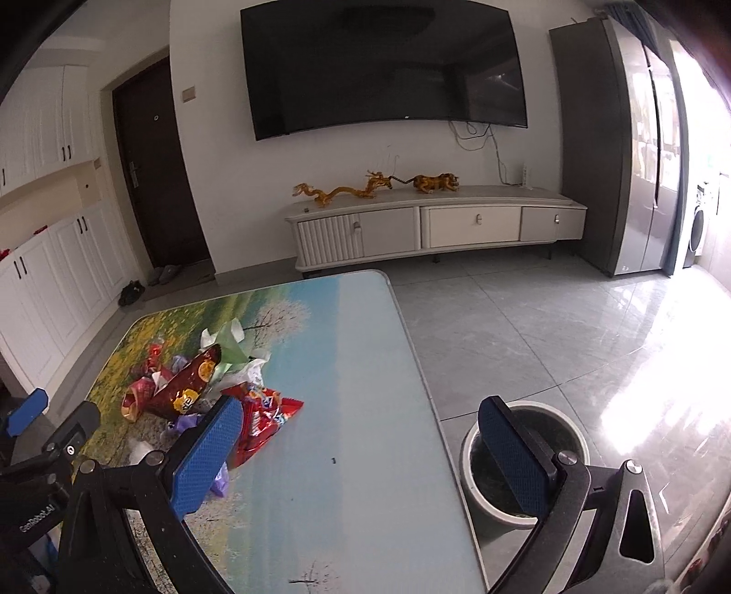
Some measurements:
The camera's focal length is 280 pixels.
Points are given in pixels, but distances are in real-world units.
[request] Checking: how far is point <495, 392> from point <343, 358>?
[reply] 66.4 cm
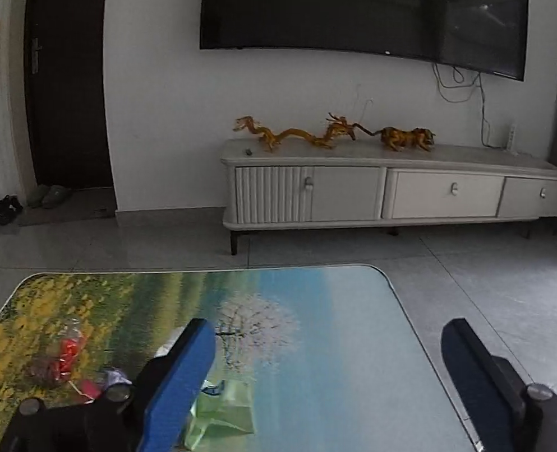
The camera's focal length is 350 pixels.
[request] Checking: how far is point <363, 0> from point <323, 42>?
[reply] 26.0 cm
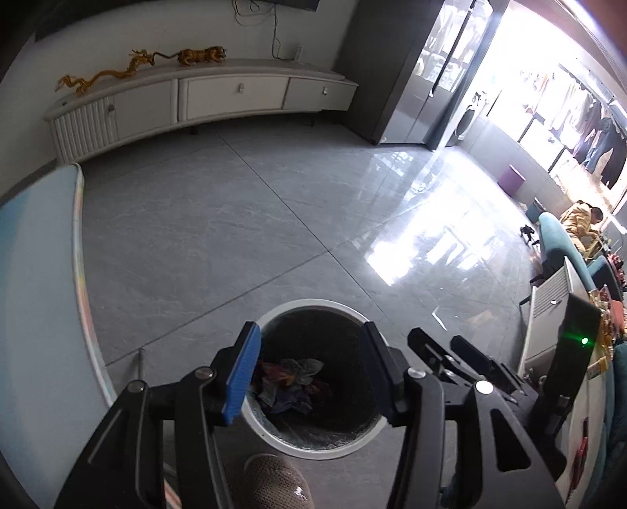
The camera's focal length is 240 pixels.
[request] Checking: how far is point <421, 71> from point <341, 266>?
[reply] 142.3 cm
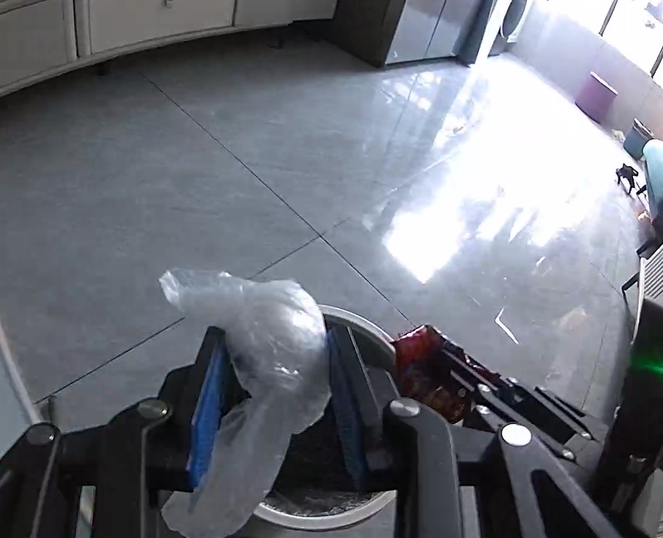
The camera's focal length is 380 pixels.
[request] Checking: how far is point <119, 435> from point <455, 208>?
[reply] 113.1 cm
